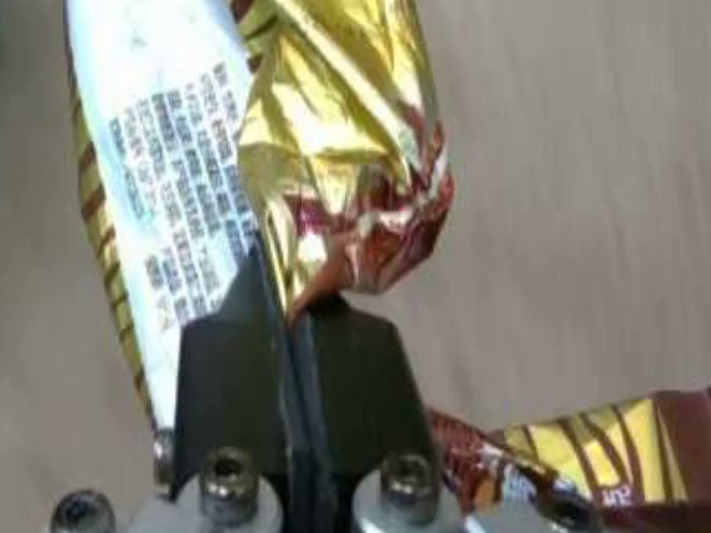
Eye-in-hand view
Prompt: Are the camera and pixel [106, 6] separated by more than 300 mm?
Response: No.

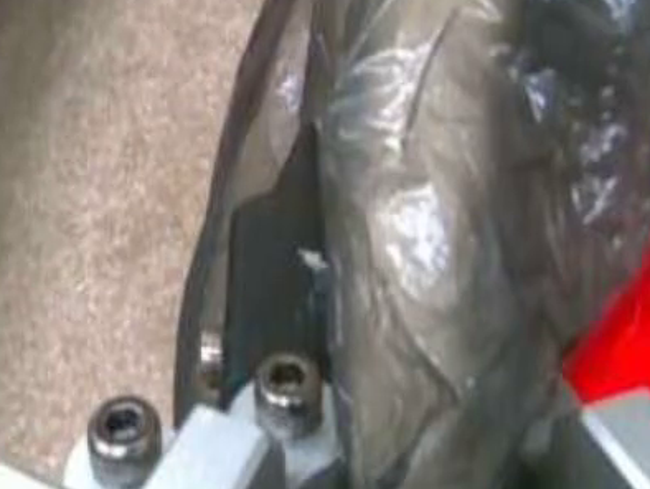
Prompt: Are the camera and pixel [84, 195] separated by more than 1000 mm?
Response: No.

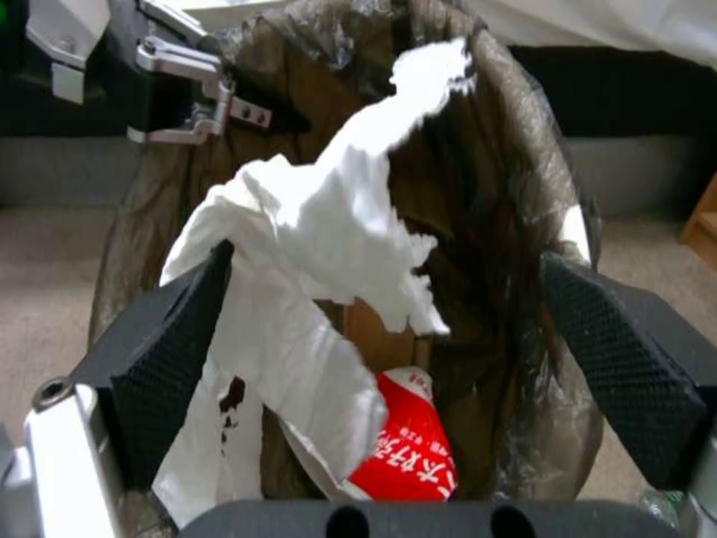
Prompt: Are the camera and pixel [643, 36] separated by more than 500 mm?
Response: Yes.

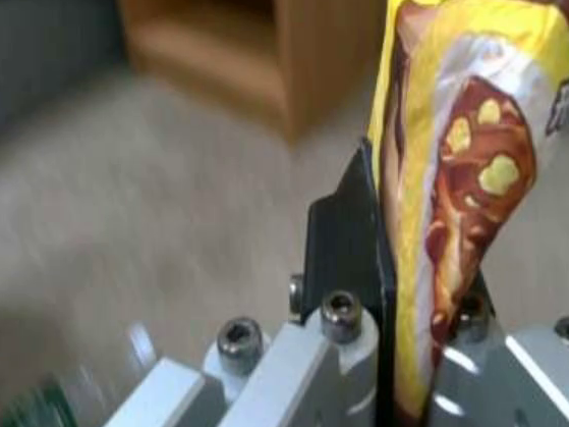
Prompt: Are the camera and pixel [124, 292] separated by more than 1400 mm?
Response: No.

